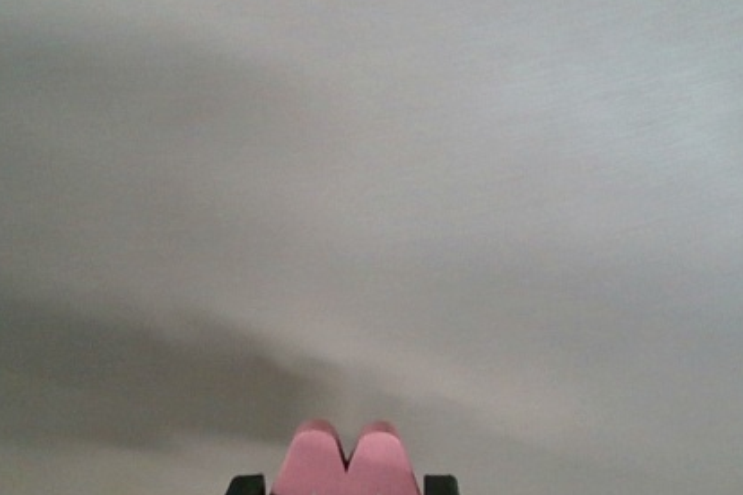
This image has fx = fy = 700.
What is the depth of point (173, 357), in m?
0.195
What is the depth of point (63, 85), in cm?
17.4
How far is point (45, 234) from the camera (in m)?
0.183
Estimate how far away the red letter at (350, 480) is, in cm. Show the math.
True size ~ 3.0 cm
Endpoints: (276, 478), (416, 482)
Apparent size = sqrt((416 - 276)**2 + (482 - 478)**2) = 140 px
Distance from the camera = focal length * true size / apparent size = 700 * 3.0 / 140 = 15.0 cm
